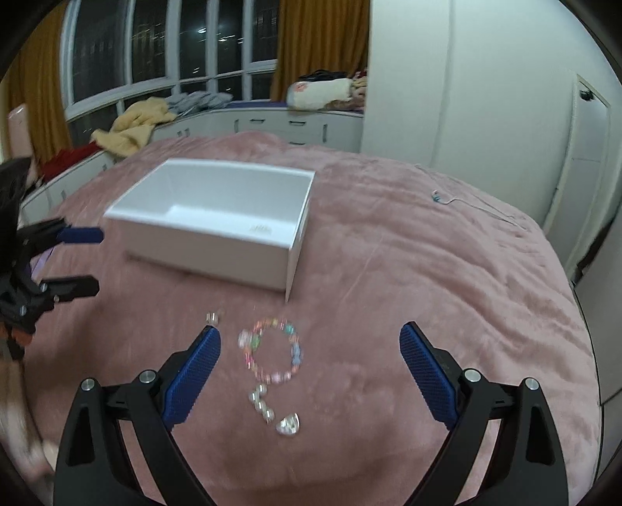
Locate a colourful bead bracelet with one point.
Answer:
(272, 348)

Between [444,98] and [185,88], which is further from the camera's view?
[185,88]

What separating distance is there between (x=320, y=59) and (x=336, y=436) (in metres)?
2.323

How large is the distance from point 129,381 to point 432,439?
1.082ft

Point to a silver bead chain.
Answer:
(260, 403)

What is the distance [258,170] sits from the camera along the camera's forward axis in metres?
0.363

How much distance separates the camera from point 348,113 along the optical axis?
134.0 cm

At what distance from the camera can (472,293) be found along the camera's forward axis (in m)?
0.291

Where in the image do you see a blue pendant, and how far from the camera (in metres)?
(439,199), 0.484 metres

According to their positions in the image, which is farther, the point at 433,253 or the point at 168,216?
the point at 168,216

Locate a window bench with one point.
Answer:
(249, 117)

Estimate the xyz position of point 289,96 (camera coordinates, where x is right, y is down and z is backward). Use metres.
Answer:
(-0.150, -1.122, -1.380)

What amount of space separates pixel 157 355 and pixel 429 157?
1305 millimetres

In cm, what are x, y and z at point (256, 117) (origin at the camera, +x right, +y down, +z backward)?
(-42.3, -110.8, -160.9)

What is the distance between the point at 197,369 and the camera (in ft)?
0.264

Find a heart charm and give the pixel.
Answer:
(289,424)

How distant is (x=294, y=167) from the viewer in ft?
1.921

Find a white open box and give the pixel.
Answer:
[218, 226]

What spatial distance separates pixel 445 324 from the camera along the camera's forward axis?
0.849 feet

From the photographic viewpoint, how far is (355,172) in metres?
0.581

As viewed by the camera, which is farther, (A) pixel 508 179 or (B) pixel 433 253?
(A) pixel 508 179

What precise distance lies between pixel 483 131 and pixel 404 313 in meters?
1.169

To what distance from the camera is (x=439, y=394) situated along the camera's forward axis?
0.213 ft
